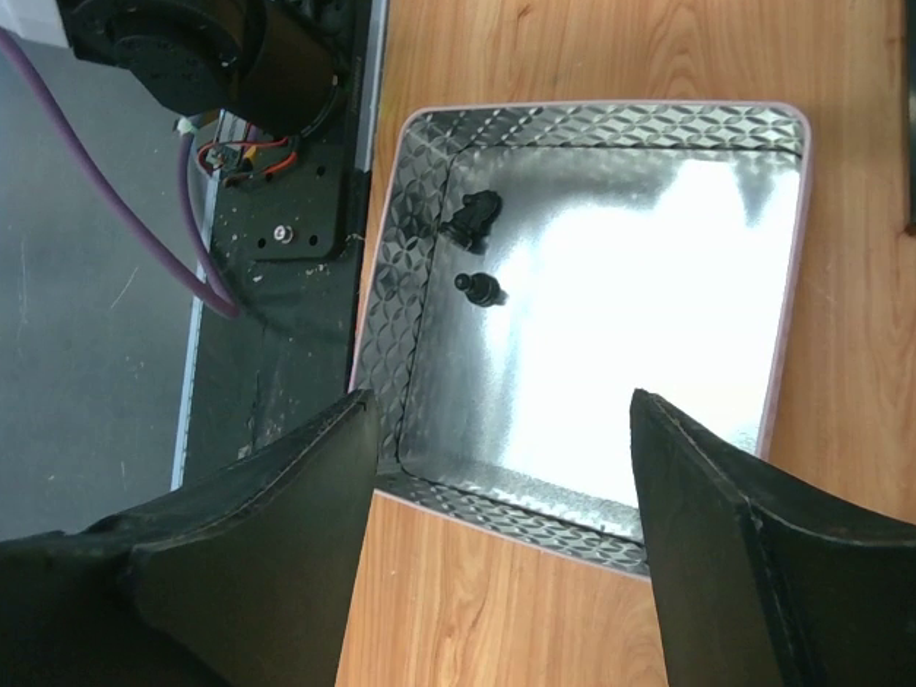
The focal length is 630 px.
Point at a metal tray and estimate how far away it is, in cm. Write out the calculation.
Location: (640, 256)
Edges: (539, 544), (610, 103)
Span in pixels = sqrt((610 - 539)^2 + (544 - 103)^2) = 447 px
Real span ≈ 18.0 cm
Distance = focal length * real span / span in pixels = 630 * 18.0 / 447 = 25.4 cm
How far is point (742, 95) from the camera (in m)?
0.268
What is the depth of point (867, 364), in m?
0.237
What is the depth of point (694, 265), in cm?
26.6
